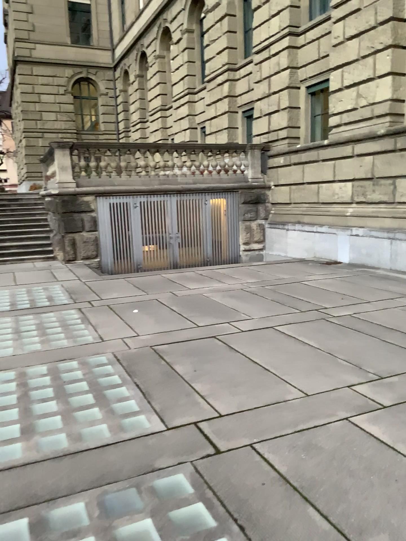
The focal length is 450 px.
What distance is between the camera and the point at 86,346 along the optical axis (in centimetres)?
461

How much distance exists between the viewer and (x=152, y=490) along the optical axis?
235cm

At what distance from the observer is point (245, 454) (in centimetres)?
264

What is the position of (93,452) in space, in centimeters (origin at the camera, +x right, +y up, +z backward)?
(-66, -114, -272)

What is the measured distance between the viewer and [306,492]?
229 centimetres

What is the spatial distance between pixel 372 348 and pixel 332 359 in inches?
19.9

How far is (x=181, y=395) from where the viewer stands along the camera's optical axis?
347 cm

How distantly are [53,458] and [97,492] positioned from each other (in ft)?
1.51

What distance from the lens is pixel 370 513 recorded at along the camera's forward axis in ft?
6.99

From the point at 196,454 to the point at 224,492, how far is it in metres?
0.39

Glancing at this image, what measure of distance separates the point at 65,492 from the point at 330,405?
1.85 metres

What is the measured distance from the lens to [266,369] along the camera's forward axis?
12.9ft

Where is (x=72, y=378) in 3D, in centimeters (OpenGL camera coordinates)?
(-111, -97, -382)

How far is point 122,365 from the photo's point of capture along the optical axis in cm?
409

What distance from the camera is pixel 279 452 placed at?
266 centimetres

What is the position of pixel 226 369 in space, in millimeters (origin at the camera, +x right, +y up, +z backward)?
(213, -928, -3953)
